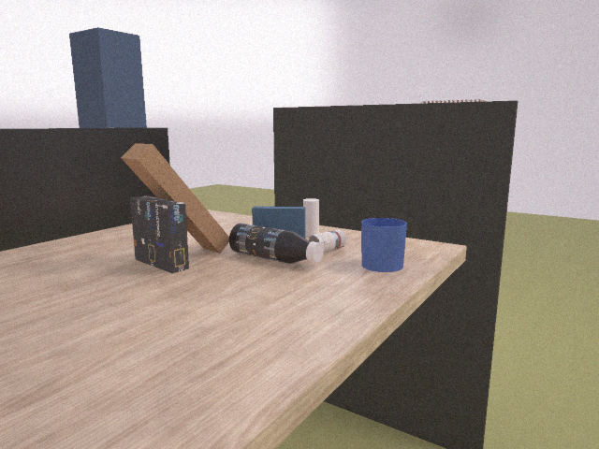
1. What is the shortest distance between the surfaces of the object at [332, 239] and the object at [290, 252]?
1.5 inches.
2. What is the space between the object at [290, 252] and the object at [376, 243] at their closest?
2.3 inches.
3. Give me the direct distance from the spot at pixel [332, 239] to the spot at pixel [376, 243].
4.8 inches.
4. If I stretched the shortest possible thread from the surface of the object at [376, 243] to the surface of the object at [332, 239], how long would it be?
2.8 inches.
